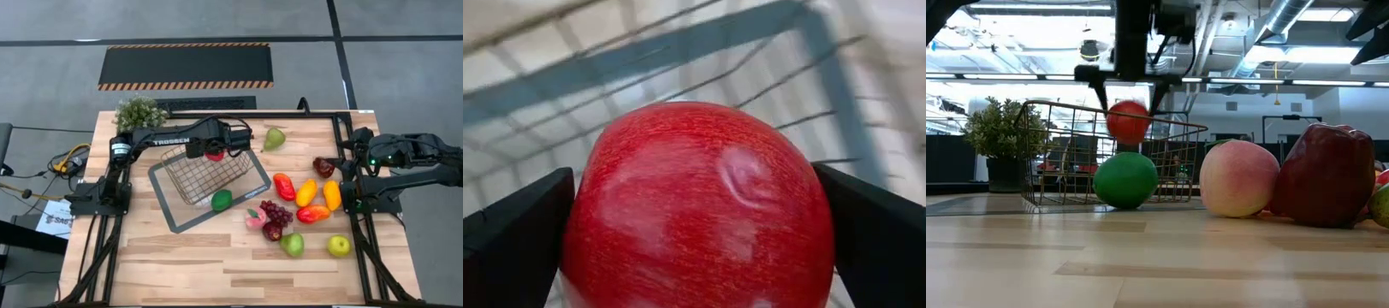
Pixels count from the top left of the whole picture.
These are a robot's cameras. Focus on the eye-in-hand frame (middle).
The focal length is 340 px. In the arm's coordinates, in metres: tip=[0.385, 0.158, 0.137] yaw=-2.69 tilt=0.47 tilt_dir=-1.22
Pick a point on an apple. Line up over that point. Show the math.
Apple: pixel (698, 206)
Going straight down, the gripper lands at: (688, 182)
Gap right in the picture ≈ -0.003 m
Gap up in the picture ≈ -0.003 m
Picture right, in the arm's axes = (cos(yaw), sin(yaw)) = (cos(-2.69), sin(-2.69)) = (-0.900, -0.436)
Picture up, in the arm's axes = (-sin(yaw), cos(yaw)) = (0.436, -0.900)
Move = gap right * picture right + gap up * picture up = -0.003 * (-0.900, -0.436) + (-0.003) * (0.436, -0.900) = (0.001, 0.004) m
Target = tip + move = (0.385, 0.158) + (0.001, 0.004) = (0.386, 0.162) m
Length of the move = sqrt(0.001^2 + 0.004^2) = 0.004 m
Lined up before the move (within 0.02 m)? 0.004 < 0.02, so yes
